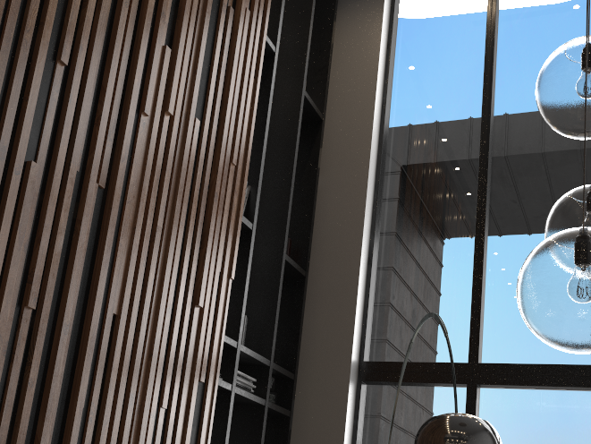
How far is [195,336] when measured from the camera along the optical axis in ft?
13.8

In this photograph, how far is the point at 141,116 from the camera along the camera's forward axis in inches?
153

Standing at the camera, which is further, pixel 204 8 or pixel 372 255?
pixel 372 255

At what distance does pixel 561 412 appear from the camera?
206 inches

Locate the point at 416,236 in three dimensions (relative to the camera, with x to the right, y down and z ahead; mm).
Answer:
(946, 123, 6189)

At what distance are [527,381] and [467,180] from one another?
1692 millimetres

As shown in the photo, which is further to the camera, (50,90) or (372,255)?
(372,255)

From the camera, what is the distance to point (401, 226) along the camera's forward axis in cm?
627

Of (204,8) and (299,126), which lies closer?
(204,8)

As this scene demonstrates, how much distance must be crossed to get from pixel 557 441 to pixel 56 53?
13.0ft

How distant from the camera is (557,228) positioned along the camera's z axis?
2055 millimetres

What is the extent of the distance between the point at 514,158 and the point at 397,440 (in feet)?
7.63

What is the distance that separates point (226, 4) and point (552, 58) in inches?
124

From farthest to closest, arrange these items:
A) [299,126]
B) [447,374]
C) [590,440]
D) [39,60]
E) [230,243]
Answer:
[299,126] → [447,374] → [590,440] → [230,243] → [39,60]

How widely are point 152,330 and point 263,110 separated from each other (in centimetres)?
227

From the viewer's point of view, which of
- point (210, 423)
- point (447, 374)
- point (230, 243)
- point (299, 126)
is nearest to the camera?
point (210, 423)

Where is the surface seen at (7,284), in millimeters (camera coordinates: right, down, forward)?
(-1093, 236, 2951)

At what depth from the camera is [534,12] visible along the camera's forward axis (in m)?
6.57

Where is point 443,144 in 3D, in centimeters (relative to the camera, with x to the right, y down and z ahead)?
(118, -60, 641)

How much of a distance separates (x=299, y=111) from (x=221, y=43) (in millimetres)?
1508

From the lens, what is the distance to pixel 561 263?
1.41 meters

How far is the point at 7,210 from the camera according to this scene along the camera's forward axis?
9.80 feet

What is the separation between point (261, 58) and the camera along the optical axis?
16.9ft
